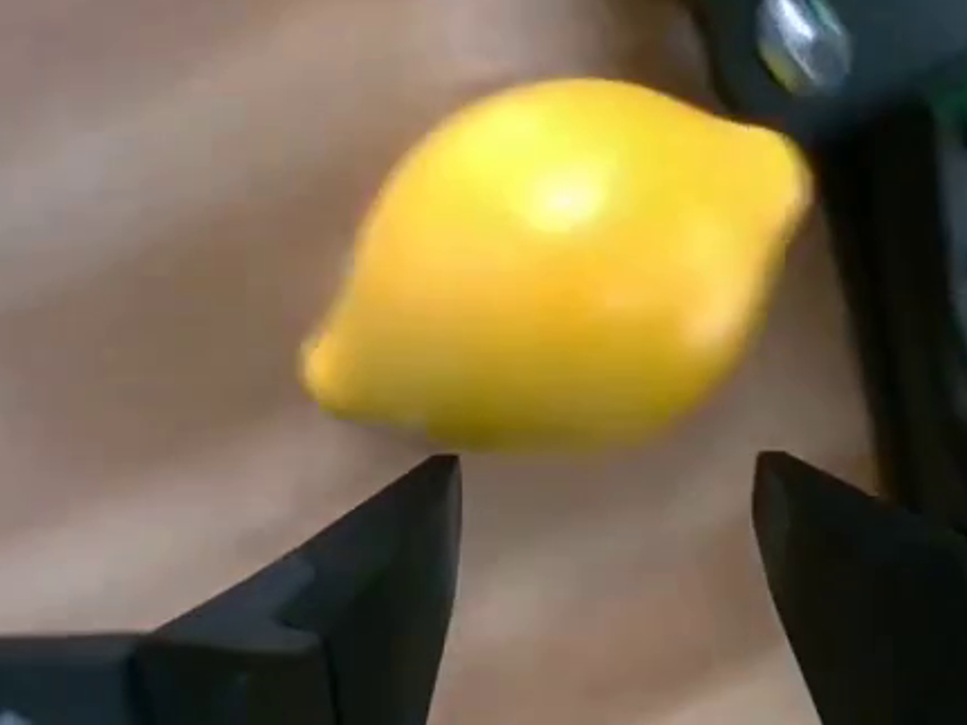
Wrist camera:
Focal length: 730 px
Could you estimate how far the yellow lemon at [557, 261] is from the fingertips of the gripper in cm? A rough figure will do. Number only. 4
